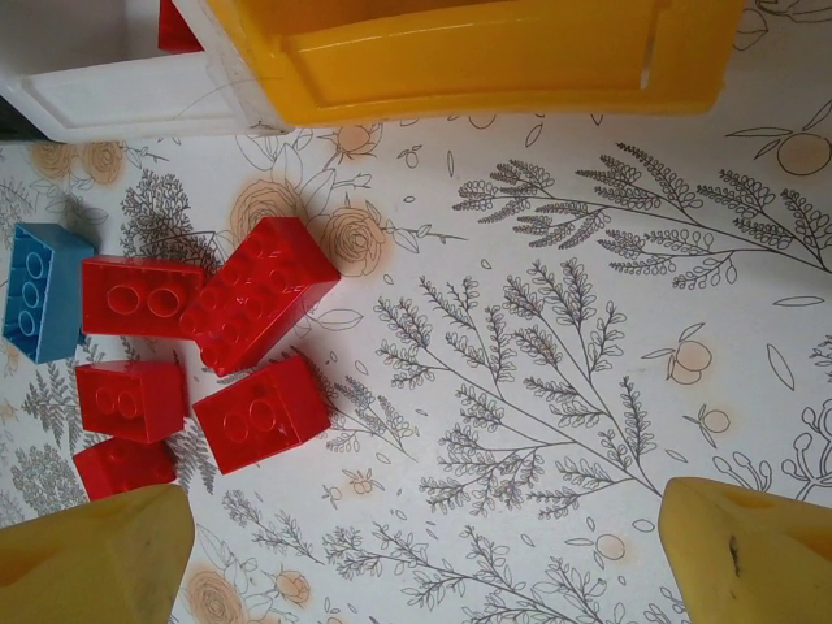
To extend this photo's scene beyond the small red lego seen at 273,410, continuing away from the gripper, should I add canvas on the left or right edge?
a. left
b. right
a
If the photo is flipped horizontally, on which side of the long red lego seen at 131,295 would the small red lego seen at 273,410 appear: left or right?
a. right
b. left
b
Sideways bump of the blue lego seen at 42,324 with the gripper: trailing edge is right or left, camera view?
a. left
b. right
b
